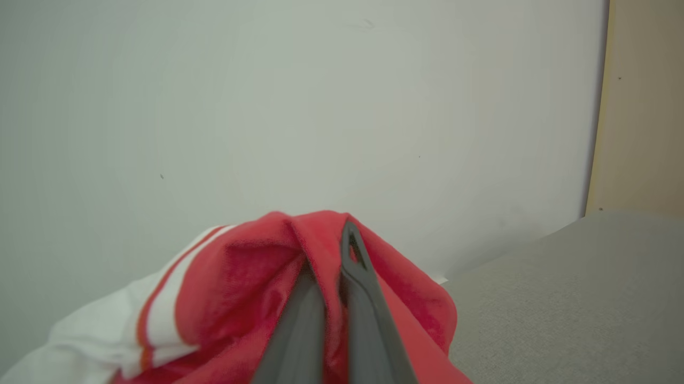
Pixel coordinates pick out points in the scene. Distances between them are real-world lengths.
The vector from the point at 331,130 to the point at 374,160 has a length of 11.4 cm.
The point at 438,258 appears at a camera distance of 70.0 cm.
Looking through the camera, the point at 387,97 is about 54.1 cm away.
Measured point to point, the point at 107,284 and the point at 438,258 are 71.6 cm apart.
The camera's distance to the point at 107,284 comes out to 43.4 cm.
The vector from the point at 61,20 to the point at 387,97 has a length of 54.0 cm.
The range from the camera to the point at 61,20 is 33.8 cm.
From the viewpoint of this photo, the point at 331,130 is 51.7 cm away.
